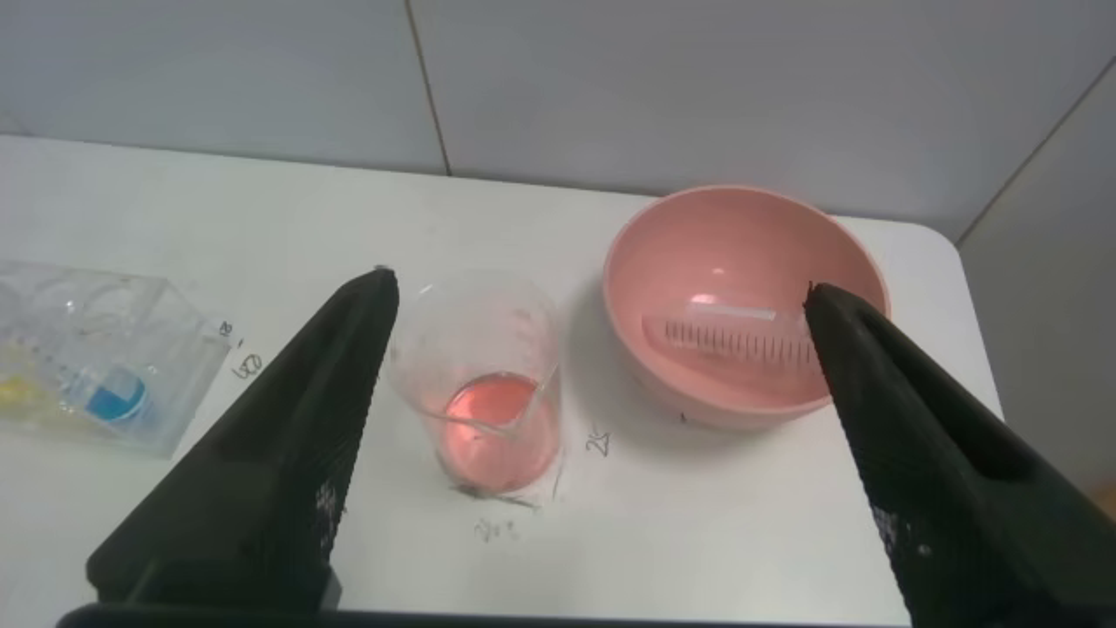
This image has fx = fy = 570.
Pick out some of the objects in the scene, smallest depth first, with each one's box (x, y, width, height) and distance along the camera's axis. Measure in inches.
- clear plastic bag: [0, 262, 230, 193]; 11.5 in
- clear plastic cup: [387, 270, 174, 224]; 13.4 in
- pink bowl: [603, 185, 286, 244]; 14.0 in

